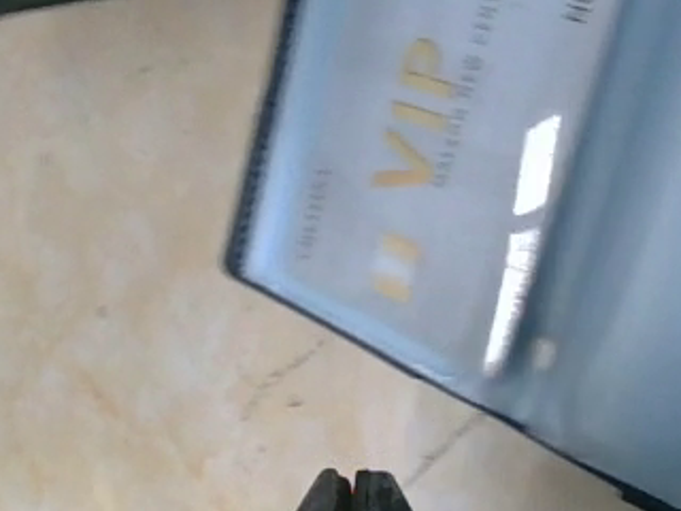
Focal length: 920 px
Behind the spot at pixel (320, 262), at a greater camera distance, sits the spot at pixel (211, 316), by 0.036 m.
In this photo, of the spot at pixel (607, 399) and the spot at pixel (320, 501), the more distant one is the spot at pixel (607, 399).
The spot at pixel (320, 501) and the spot at pixel (386, 426) sit about 0.059 m from each other.
The depth of the spot at pixel (326, 56) is 0.179 m.
Taking depth into account, the spot at pixel (211, 316) and the spot at pixel (326, 56) are 0.069 m apart.
From the viewpoint of this photo, the spot at pixel (452, 179) is 0.158 m away.
